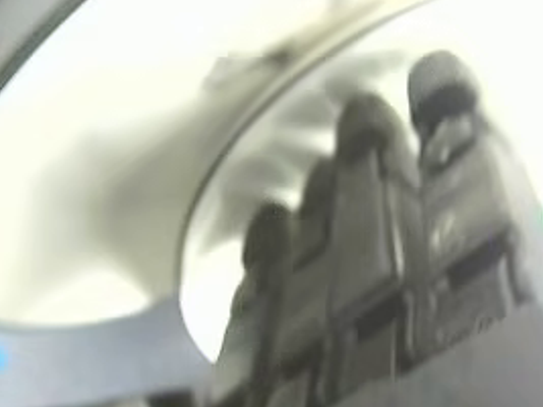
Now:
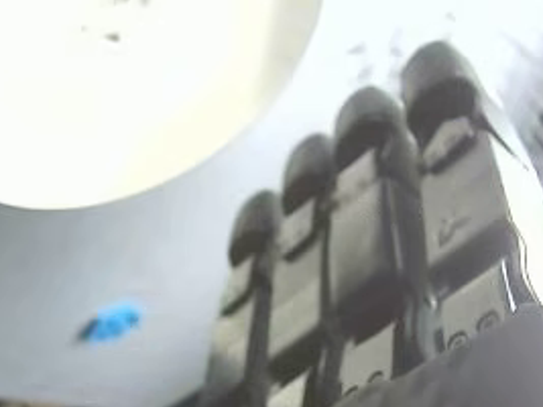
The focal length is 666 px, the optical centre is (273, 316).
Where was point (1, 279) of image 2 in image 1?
[127, 317]
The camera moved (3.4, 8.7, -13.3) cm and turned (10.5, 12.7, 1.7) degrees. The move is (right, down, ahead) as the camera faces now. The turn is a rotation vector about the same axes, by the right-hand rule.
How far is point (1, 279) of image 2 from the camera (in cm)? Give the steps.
Match in image 1: (127, 317)
Lens distortion: small
Corrected for the turn = (127, 317) rotated by (-10.5, -12.7, -1.7) degrees = (-41, 453)
Parallax in y = 453 - 279 = 174 px
Pixels from centre = 453 - 316 = 137 px
Depth = (focal length * move down - pixels from centre * move ahead) / parallax = (666 * 8.7 - 137 * (-13.3)) / 174 = (5794.2 - (-1822.1)) / 174 = 7616.3 / 174 = 43.8 cm
